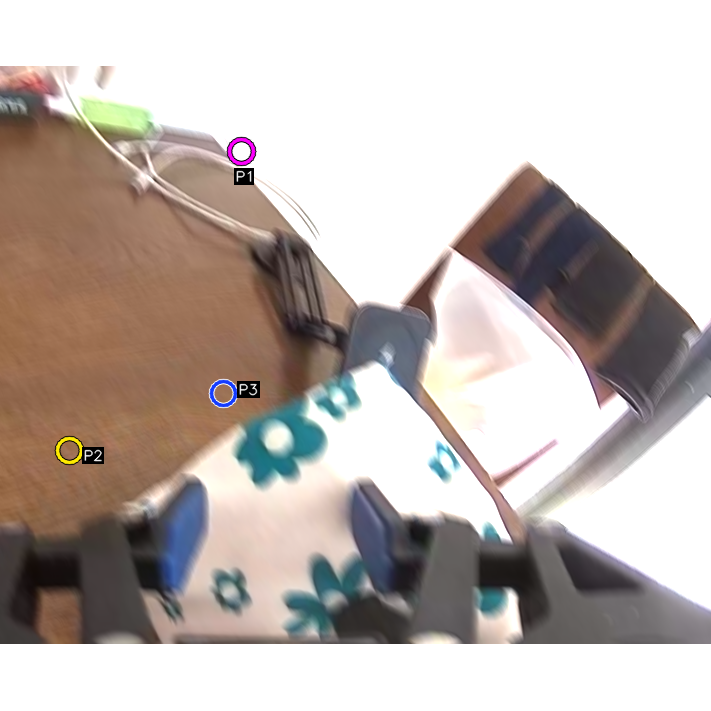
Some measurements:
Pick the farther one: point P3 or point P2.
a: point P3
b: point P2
a: point P3
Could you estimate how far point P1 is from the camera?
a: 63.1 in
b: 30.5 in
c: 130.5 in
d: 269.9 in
b: 30.5 in
